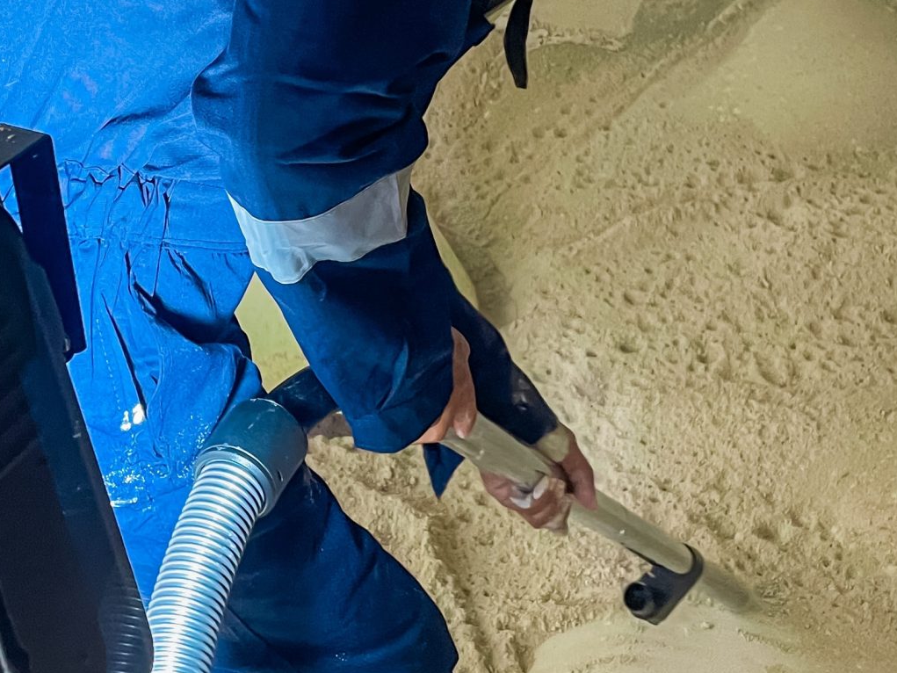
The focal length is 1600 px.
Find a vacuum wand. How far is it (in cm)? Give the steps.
Position in the image: (610, 527)
Endpoints: (450, 433), (742, 611)
Size in the image = √((742 - 450)² + (611 - 433)²) = 342 px
Physical size ≈ 39.3 cm
Depth = focal length · physical size / size in the image = 1600 · 39.3 / 342 = 183.9 cm
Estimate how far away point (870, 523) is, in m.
1.98
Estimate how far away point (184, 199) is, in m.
1.44
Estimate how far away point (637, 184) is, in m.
2.36
